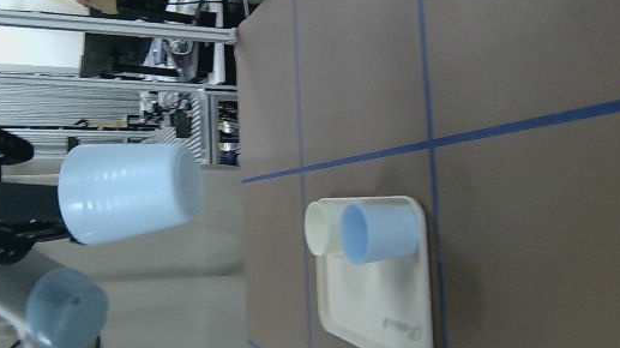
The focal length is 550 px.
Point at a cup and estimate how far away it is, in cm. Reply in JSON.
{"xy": [379, 232], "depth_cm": 65.6}
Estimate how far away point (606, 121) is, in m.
0.452
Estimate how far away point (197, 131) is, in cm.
207.4
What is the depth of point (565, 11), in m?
0.490
